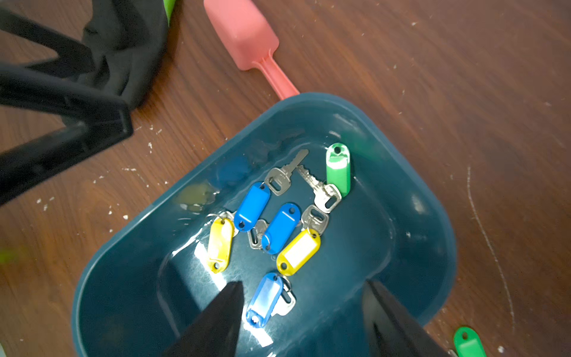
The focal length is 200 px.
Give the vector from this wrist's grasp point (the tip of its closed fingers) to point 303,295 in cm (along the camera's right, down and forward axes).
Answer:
(0.7, 5.2, 9.4)

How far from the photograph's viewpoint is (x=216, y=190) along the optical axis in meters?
0.182

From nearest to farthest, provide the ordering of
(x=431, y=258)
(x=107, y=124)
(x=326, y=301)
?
(x=107, y=124) → (x=431, y=258) → (x=326, y=301)

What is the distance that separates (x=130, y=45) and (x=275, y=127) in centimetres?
22.9

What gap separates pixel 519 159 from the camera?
0.677ft

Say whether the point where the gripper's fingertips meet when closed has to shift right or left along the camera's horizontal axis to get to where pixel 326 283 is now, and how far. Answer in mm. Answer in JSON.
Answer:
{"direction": "right", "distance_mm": 28}

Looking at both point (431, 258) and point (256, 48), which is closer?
point (431, 258)

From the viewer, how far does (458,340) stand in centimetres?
17.7

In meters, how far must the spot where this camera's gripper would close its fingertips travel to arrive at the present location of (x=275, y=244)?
0.102

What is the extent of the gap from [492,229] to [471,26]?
0.221 m

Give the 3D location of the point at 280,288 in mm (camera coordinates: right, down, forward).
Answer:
(-14, 95, 188)

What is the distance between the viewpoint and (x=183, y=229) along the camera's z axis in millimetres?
198

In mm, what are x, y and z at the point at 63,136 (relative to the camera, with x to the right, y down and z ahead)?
(-89, -16, 76)

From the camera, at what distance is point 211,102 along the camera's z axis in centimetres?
23.5

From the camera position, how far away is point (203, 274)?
19.8 cm

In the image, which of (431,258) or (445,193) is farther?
(445,193)

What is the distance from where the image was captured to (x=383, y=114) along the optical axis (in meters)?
0.223

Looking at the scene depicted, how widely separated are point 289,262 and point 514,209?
8.97 inches

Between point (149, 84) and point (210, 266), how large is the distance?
20.6 cm

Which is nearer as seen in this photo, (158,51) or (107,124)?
(107,124)

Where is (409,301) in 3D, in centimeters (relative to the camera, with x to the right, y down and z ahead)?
(7.8, 7.8, 13.8)

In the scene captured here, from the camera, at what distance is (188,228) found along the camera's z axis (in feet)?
0.656

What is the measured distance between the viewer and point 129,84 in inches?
8.81

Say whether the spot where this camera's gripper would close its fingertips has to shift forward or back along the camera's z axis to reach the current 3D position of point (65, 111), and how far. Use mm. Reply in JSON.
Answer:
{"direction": "back", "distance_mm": 22}

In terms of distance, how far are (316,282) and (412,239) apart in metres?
0.093

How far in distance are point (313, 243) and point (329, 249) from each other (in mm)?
18

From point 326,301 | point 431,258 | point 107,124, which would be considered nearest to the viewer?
point 107,124
